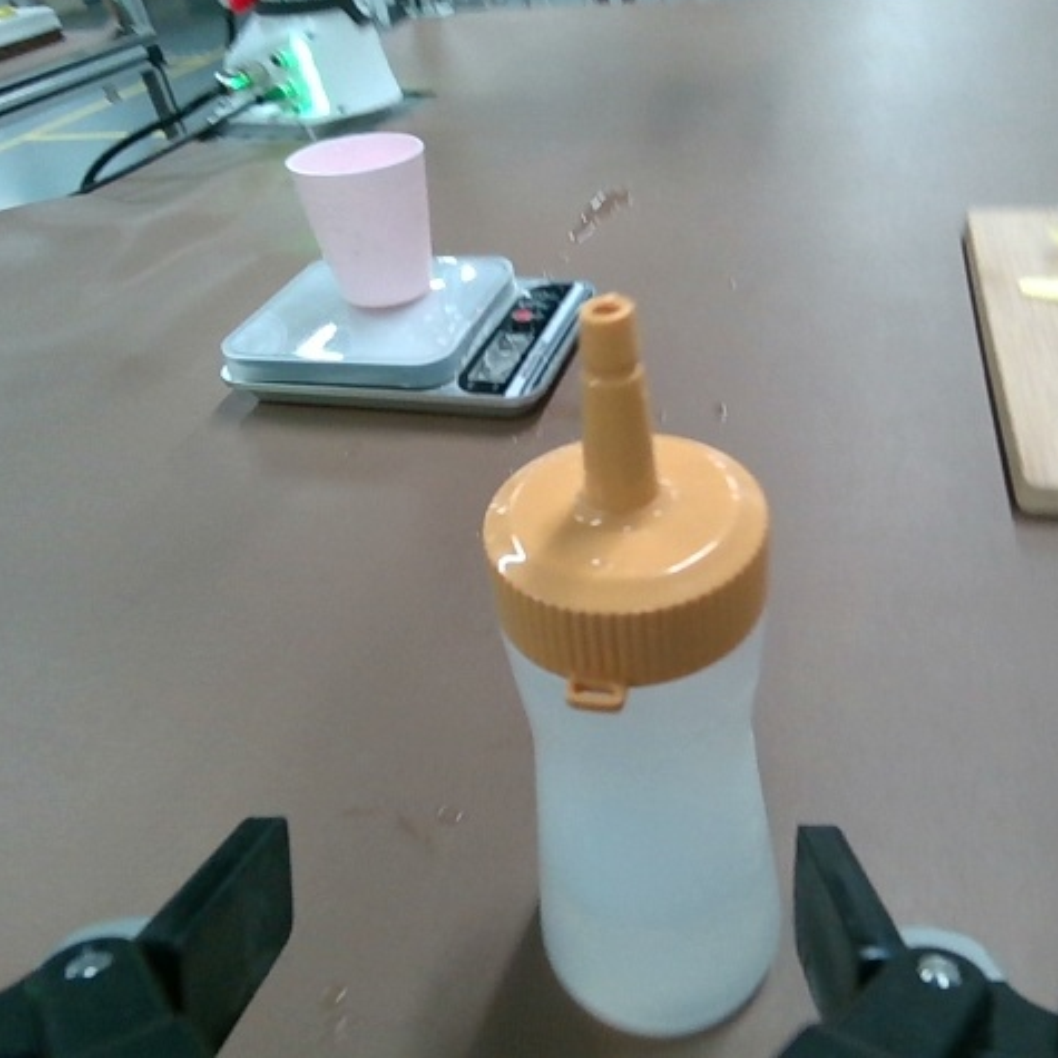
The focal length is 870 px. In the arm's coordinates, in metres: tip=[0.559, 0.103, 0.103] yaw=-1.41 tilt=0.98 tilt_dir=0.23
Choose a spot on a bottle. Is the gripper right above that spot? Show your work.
Bottle: at (647, 747)
Where the gripper would land: (596, 1005)
Gap right in the picture ≈ 0.020 m
Gap up in the picture ≈ 0.004 m
Picture right, in the arm's axes = (cos(yaw), sin(yaw)) = (cos(-1.41), sin(-1.41)) = (0.160, -0.987)
Picture up, in the arm's axes = (-sin(yaw), cos(yaw)) = (0.987, 0.160)
Move = gap right × picture right + gap up × picture up = 0.020 × (0.160, -0.987) + 0.004 × (0.987, 0.160) = (0.007, -0.019) m
New position = tip + move = (0.559, 0.103) + (0.007, -0.019) = (0.566, 0.084) m
Length of the move = √(0.007² + (-0.019)²) = 0.02025 m
Lined up (within 0.02 m)? 0.02025 ≥ 0.02, so no
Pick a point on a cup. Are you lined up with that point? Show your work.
Cup: at (361, 210)
Where the gripper would land: (596, 1005)
Gap right in the picture ≈ -0.118 m
Gap up in the picture ≈ 0.382 m
Picture right, in the arm's axes = (cos(yaw), sin(yaw)) = (cos(-1.41), sin(-1.41)) = (0.160, -0.987)
Picture up, in the arm's axes = (-sin(yaw), cos(yaw)) = (0.987, 0.160)
Move = gap right × picture right + gap up × picture up = -0.118 × (0.160, -0.987) + 0.382 × (0.987, 0.160) = (0.358, 0.178) m
New position = tip + move = (0.559, 0.103) + (0.358, 0.178) = (0.917, 0.281) m
Length of the move = √(0.358² + 0.178²) = 0.400 m
Lined up (within 0.02 m)? 0.400 ≥ 0.02, so no
